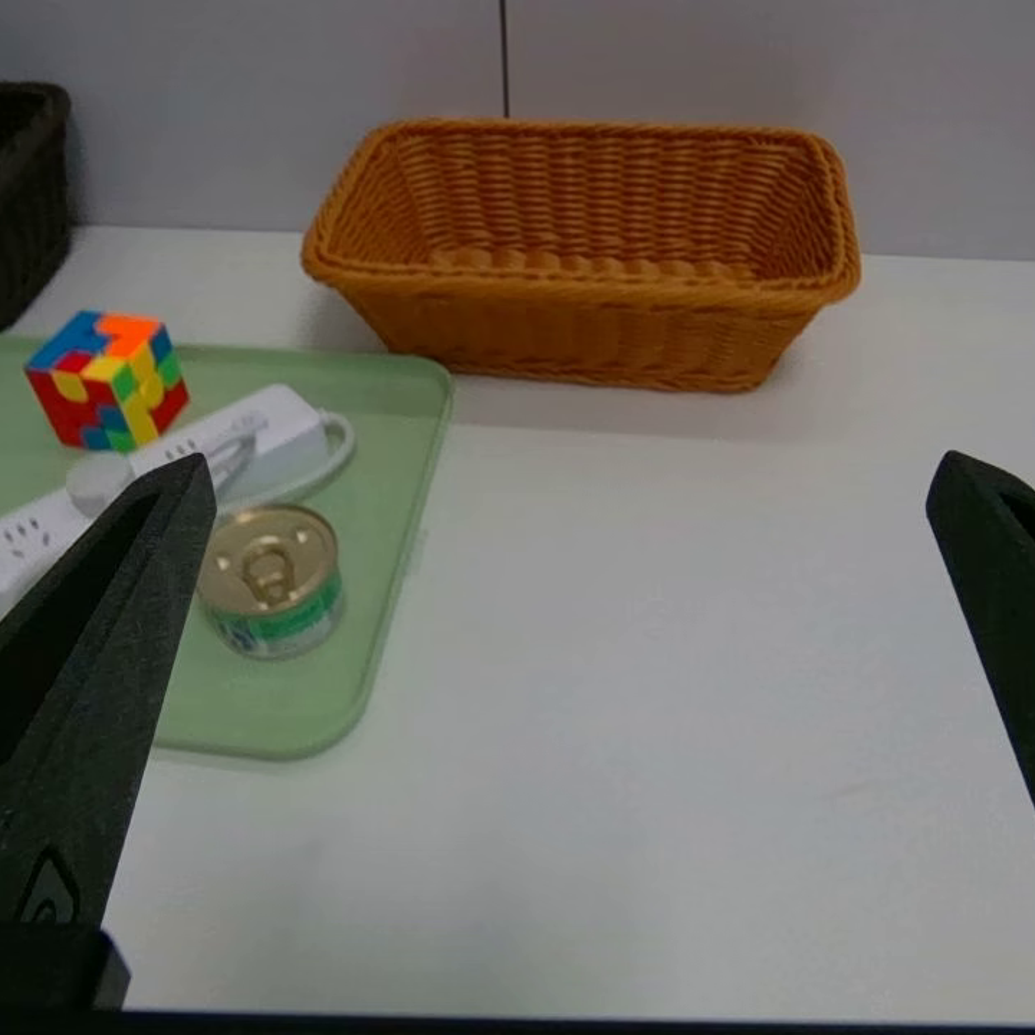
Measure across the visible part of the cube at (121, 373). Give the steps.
Physical size ≈ 7.7 cm
Opposite edges: (44, 413), (173, 348)
Size in the image = √((173 − 44)² + (413 − 348)²) = 144 px
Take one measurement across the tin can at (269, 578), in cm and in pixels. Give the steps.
Physical size ≈ 6.9 cm
Opposite edges: (269, 506), (269, 657)
Size in the image = 657 − 506 = 151 px
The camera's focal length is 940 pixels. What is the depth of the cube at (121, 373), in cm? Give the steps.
Distance = focal length × physical size ÷ size in the image = 940 × 7.7 ÷ 144 = 50.3 cm
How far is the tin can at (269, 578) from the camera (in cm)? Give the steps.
Distance = focal length × physical size ÷ size in the image = 940 × 6.9 ÷ 151 = 43.0 cm
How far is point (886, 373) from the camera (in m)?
0.55
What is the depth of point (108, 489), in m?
0.43
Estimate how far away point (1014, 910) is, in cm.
33.1
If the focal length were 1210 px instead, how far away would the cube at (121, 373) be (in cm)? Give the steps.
Distance = focal length × physical size ÷ size in the image = 1210 × 7.7 ÷ 144 = 64.7 cm
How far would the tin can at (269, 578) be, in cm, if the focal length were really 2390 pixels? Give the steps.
Distance = focal length × physical size ÷ size in the image = 2390 × 6.9 ÷ 151 = 109.2 cm
